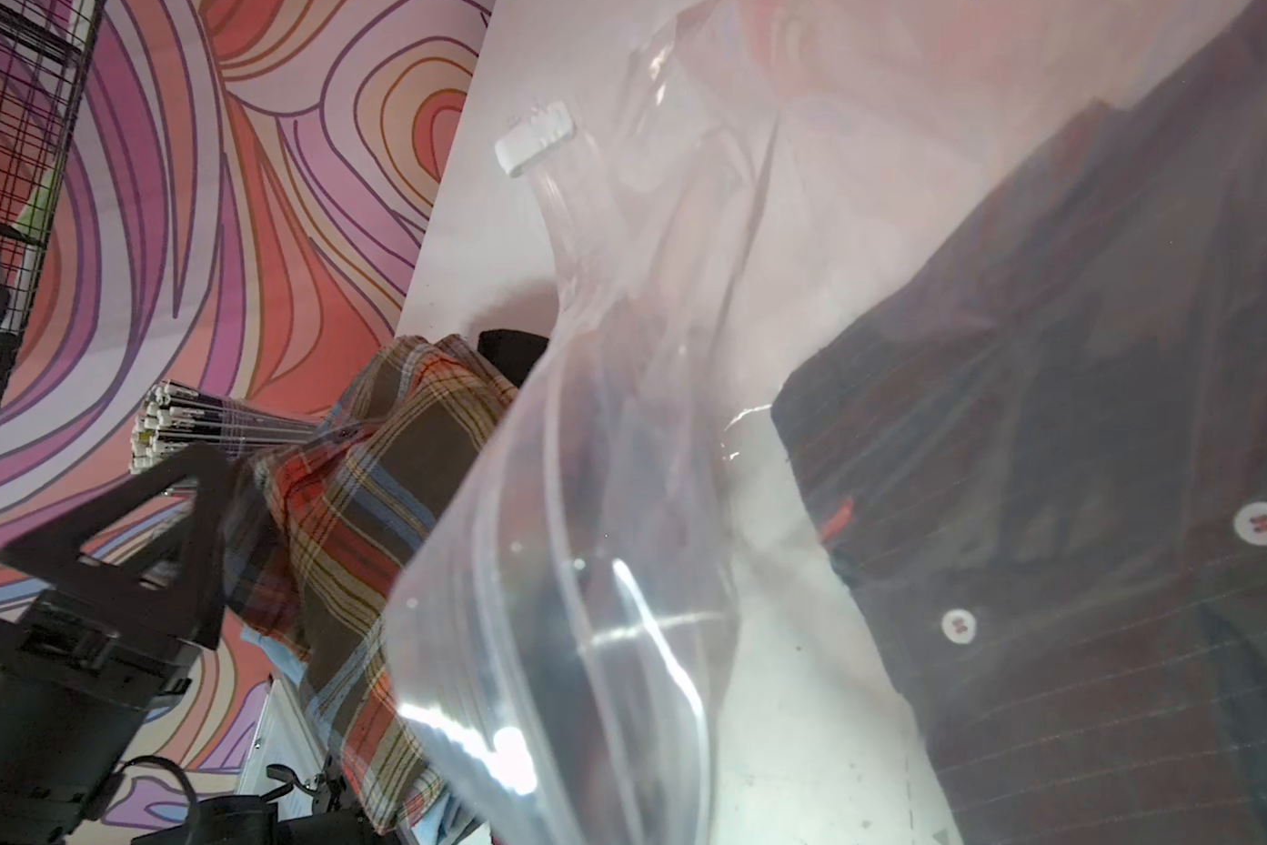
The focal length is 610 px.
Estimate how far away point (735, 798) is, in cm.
28.5
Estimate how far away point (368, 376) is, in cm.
41.5
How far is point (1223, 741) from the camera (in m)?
0.154
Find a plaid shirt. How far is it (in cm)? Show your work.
Location: (336, 501)
Edges: (318, 734), (391, 343)
Size in pixels = sqrt((391 - 318)**2 + (734 - 343)**2) = 398 px
Actual size ~ 22.9 cm
Distance from the camera = focal length * actual size / size in pixels = 610 * 22.9 / 398 = 35.1 cm
